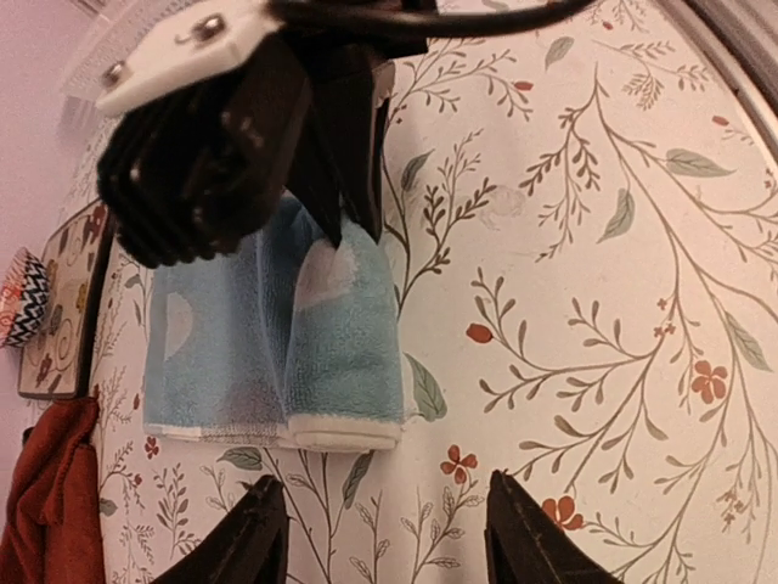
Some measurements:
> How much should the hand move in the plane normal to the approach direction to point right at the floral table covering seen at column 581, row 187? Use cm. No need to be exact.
You'd move 9 cm to the right and 5 cm up.
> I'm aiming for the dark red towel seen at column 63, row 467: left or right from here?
Going by the photo, left.
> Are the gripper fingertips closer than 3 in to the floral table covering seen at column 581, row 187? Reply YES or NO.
NO.
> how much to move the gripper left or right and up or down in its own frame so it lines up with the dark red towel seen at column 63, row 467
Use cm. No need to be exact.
The sideways and vertical offset from the gripper's axis to the dark red towel seen at column 63, row 467 is 27 cm to the left and 15 cm down.
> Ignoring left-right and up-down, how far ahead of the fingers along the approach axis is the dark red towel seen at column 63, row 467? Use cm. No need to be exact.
10 cm more.
